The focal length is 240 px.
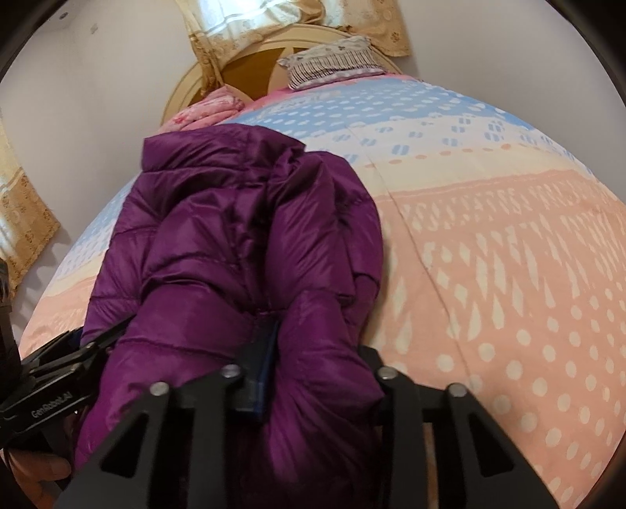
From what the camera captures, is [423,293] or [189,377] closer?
[189,377]

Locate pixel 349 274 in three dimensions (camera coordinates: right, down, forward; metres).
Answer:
(0.021, 0.003, 0.110)

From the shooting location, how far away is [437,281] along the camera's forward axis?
0.13m

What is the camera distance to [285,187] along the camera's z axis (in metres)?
0.12

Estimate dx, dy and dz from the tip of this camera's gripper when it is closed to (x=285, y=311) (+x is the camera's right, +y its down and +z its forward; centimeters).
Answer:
(-1.0, -1.6, -1.9)

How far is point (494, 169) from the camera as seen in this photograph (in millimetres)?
182

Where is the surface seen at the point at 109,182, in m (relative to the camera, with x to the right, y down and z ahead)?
(-1.788, -0.777, 1.540)

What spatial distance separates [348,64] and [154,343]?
152.8 cm

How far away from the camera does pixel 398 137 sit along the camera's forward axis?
286mm

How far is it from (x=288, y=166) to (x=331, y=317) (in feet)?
0.28

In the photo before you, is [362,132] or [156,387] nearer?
[156,387]

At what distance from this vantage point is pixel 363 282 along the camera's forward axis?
4.54 inches

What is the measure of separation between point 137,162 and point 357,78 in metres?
2.02

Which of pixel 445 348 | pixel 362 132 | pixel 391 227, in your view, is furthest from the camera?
pixel 362 132

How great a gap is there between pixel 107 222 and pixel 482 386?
0.84 meters

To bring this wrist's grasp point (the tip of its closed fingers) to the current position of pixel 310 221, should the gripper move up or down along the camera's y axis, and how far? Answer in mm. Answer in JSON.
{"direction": "up", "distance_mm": 58}

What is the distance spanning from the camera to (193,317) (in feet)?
0.33

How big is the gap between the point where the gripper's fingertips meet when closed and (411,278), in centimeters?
7.0

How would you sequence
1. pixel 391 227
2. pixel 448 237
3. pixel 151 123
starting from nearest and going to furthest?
pixel 448 237
pixel 391 227
pixel 151 123

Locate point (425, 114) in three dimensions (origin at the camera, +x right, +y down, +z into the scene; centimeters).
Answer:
(22.2, -28.3, 33.6)

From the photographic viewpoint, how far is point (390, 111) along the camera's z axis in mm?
383

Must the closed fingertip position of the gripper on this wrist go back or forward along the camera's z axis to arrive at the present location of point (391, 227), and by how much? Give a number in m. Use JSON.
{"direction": "forward", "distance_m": 0.045}

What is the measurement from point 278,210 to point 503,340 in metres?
0.14

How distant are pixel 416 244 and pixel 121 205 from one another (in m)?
0.86

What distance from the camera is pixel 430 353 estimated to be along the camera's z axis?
0.330 ft

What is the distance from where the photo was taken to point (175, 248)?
0.396 feet

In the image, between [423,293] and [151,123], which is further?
[151,123]
